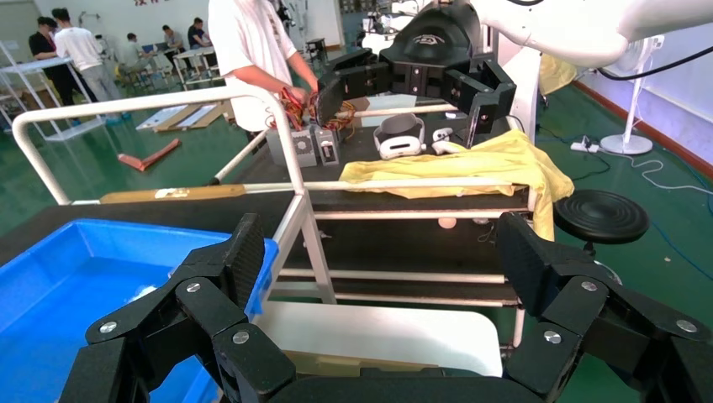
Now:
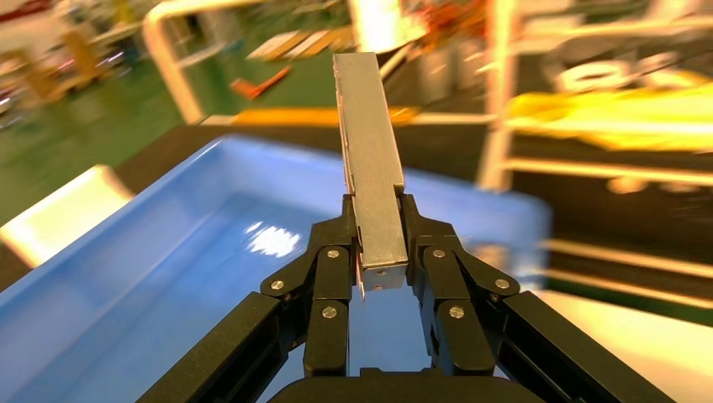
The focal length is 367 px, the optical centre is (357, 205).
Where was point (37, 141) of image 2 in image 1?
out of view
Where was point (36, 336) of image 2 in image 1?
out of view
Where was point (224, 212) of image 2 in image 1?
[78, 275]
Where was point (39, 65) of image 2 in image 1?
out of view
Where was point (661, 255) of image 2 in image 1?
[466, 272]
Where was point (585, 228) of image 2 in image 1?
[417, 259]
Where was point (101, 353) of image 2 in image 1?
out of view
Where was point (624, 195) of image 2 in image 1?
[448, 229]
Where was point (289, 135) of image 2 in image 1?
[147, 211]
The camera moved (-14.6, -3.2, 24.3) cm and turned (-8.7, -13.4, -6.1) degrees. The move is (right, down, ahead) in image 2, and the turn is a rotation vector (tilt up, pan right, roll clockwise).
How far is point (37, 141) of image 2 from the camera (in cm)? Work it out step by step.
Match in image 1: out of view, so can't triangulate
Estimated depth ≈ 346.4 cm
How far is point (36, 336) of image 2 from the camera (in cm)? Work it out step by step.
Match in image 1: out of view, so can't triangulate
Estimated depth ≈ 29.2 cm
